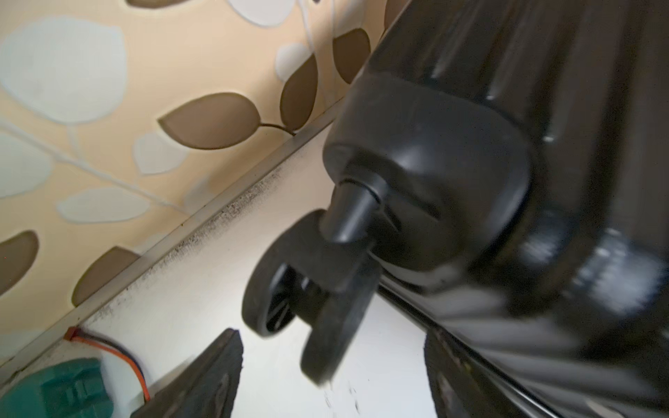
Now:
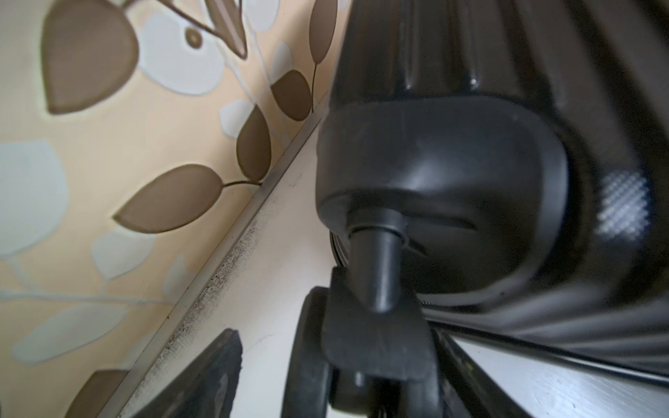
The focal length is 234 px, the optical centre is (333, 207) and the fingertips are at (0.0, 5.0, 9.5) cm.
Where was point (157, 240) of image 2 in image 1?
[189, 154]
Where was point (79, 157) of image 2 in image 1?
[143, 54]
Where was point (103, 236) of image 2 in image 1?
[146, 134]
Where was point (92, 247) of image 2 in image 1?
[135, 141]
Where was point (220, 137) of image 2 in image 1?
[270, 76]
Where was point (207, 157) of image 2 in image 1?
[253, 91]
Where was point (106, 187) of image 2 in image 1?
[158, 89]
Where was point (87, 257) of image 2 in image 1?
[129, 148]
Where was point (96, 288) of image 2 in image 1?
[130, 178]
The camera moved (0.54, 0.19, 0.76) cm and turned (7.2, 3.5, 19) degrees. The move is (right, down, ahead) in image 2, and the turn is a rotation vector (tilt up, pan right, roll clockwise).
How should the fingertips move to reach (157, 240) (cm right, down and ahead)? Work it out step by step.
Match in image 1: (189, 154)
Lens distortion: small
With the camera's turn undone = (189, 154) rotated by (-7.2, -3.5, -19) degrees = (165, 236)
Disparity in x = 165 - 157 = 8 px, too small to triangulate
Depth by eye: about 26.1 cm
Right of the camera: about -19.7 cm
Down from the camera: about 3.4 cm
From the fingertips = (right, down, depth) - fingertips = (-19.7, 3.4, 26.1) - (0.0, 5.0, 9.5) = (-19.7, -1.6, 16.6) cm
Is that point where the fingertips would close? no
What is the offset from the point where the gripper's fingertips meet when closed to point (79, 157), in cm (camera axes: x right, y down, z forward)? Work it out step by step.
Match in image 1: (143, 54)
Lens distortion: small, but non-square pixels can throw off triangulation
Depth by eye: about 18.4 cm
Right of the camera: about -20.0 cm
Down from the camera: about -3.7 cm
From the fingertips = (right, down, depth) - fingertips = (-20.0, -3.7, 18.4) - (0.0, 5.0, 9.5) = (-20.0, -8.7, 8.9) cm
Is that point where the fingertips would close? no
